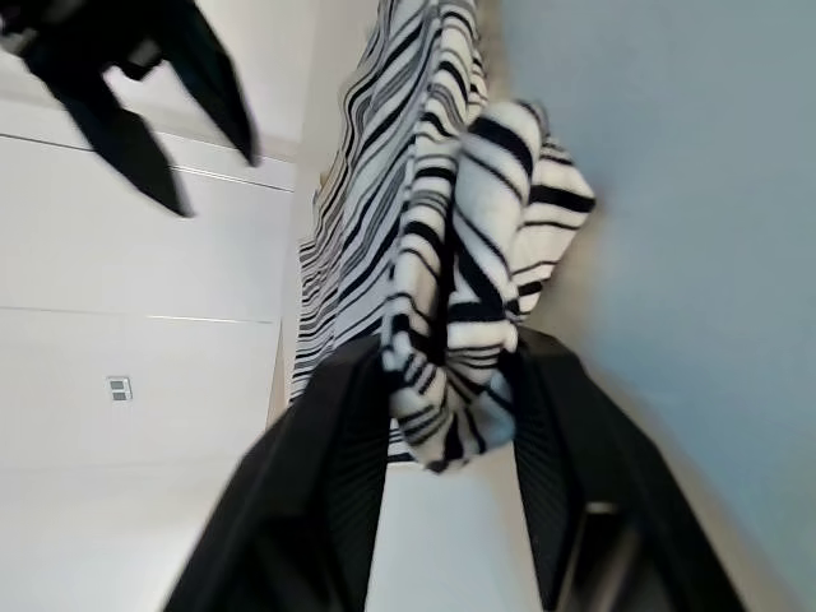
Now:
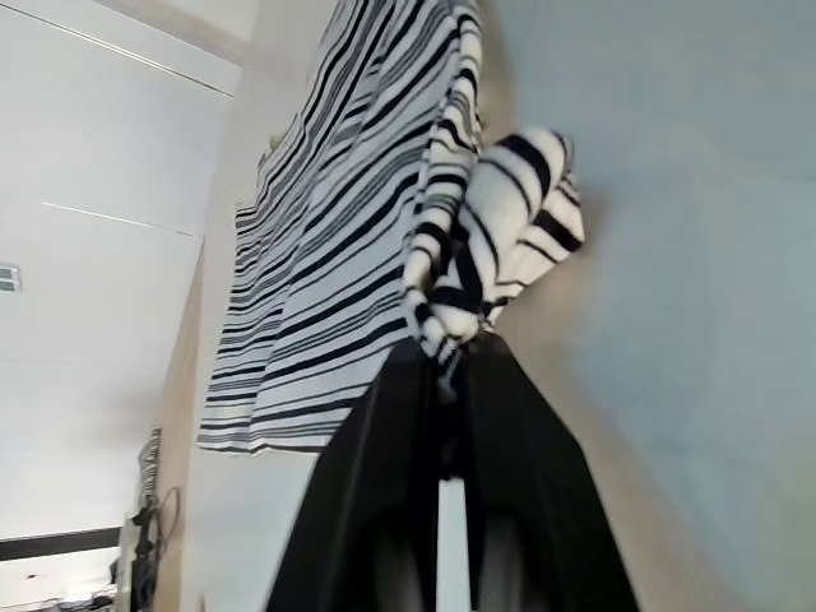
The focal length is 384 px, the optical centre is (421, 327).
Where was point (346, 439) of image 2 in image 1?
on the gripper
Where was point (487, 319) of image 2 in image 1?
on the gripper
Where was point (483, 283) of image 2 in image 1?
moved
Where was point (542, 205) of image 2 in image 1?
moved
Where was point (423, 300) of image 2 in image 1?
moved
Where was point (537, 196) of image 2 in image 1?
moved
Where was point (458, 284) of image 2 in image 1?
moved
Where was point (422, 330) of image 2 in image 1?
moved
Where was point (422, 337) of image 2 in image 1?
moved
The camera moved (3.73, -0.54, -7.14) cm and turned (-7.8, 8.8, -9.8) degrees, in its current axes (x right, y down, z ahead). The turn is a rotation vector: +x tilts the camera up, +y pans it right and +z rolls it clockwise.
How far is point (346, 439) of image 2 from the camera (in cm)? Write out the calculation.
In image 1: it moves with the camera, so can't triangulate
Estimated depth ≈ 6.4 cm
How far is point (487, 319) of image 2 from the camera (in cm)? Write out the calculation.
In image 1: it moves with the camera, so can't triangulate
Estimated depth ≈ 8.2 cm
